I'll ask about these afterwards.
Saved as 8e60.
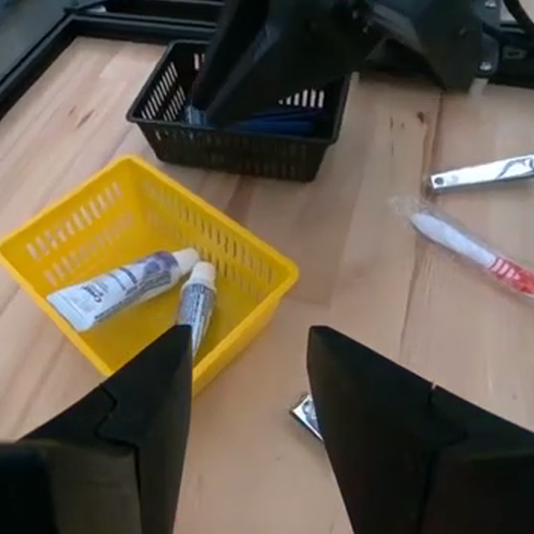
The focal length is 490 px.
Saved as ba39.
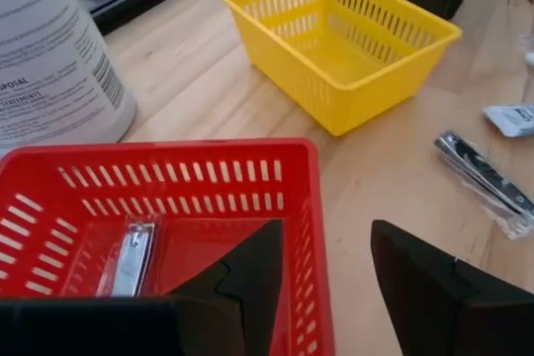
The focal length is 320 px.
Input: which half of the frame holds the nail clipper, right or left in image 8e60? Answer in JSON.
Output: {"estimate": "right"}
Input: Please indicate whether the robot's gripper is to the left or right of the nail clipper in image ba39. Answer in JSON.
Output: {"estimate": "right"}
